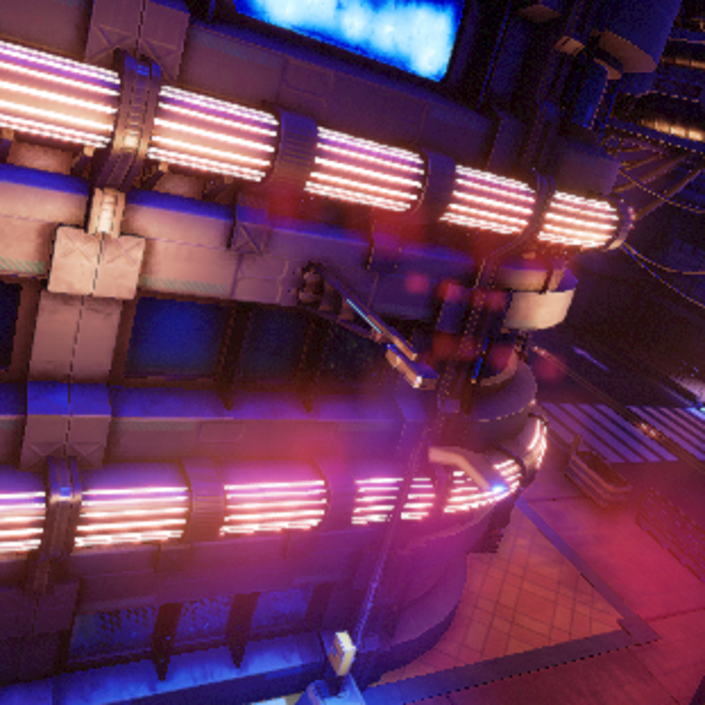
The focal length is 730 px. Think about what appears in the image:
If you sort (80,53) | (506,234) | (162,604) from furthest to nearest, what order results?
(162,604) > (506,234) > (80,53)

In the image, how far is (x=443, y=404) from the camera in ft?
36.9

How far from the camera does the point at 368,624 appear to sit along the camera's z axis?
42.2 feet

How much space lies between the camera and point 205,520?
376 inches

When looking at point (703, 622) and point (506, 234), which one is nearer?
point (506, 234)

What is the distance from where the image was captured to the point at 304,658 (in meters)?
13.0

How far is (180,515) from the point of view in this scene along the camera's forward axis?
9.51 meters

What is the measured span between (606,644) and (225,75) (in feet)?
46.6

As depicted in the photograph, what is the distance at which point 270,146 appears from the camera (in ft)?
25.8

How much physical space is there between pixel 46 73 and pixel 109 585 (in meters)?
6.75

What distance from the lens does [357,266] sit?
9.85 metres

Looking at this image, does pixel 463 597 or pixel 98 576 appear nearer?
pixel 98 576

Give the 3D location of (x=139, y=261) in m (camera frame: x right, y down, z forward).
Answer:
(-2.31, -1.04, 8.65)

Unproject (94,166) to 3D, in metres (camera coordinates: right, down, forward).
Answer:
(-2.62, -1.97, 8.08)

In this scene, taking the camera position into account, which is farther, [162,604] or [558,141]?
[162,604]

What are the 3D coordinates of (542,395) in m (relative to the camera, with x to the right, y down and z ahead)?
(8.24, 1.81, 30.17)

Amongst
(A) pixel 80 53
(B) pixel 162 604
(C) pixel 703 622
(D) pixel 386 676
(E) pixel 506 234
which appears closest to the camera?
(A) pixel 80 53

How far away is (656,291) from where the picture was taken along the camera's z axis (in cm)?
4214

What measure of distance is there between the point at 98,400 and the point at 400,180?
14.9 ft

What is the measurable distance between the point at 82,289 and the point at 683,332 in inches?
1531

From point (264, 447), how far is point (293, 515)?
41.3 inches

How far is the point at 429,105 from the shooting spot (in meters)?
9.22

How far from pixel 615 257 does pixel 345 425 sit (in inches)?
1372
